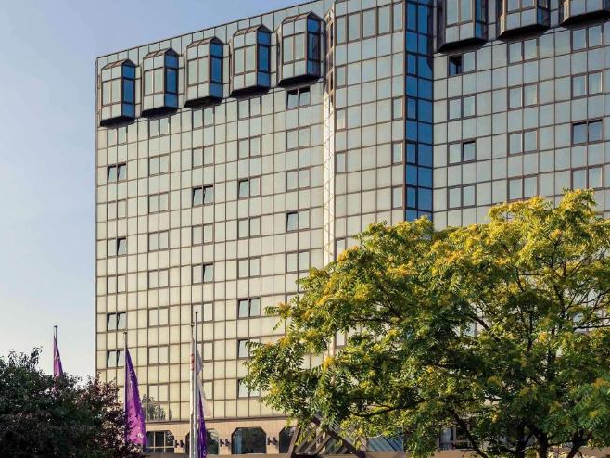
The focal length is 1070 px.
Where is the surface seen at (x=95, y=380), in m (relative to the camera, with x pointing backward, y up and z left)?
(-39.08, -5.42, 7.47)

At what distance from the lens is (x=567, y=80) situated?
70.0m

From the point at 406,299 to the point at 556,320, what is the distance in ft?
12.4

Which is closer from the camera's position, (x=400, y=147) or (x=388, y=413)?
(x=388, y=413)

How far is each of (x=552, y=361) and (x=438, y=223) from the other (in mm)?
47552

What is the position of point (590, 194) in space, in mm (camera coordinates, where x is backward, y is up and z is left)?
(-28872, 942, -7759)

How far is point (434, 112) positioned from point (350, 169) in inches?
283

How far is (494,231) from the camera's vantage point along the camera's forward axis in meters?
28.3

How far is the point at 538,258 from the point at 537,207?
138cm

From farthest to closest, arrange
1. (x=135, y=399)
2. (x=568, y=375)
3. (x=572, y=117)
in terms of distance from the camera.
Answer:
(x=572, y=117), (x=135, y=399), (x=568, y=375)

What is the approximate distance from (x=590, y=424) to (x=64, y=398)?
1388cm

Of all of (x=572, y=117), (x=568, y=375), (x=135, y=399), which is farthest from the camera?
(x=572, y=117)

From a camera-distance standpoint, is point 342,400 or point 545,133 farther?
point 545,133

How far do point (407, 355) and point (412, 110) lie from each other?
50309mm

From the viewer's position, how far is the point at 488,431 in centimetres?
2799

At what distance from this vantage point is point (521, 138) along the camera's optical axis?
2811 inches

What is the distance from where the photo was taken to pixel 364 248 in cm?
2818

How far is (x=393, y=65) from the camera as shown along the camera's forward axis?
75.4 m

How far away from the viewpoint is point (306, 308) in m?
28.9

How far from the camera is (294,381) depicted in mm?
27989

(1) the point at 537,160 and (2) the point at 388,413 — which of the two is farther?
(1) the point at 537,160

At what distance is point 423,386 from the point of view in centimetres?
2756

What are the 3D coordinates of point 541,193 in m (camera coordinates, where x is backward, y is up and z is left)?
(-70.27, 2.35, -15.66)
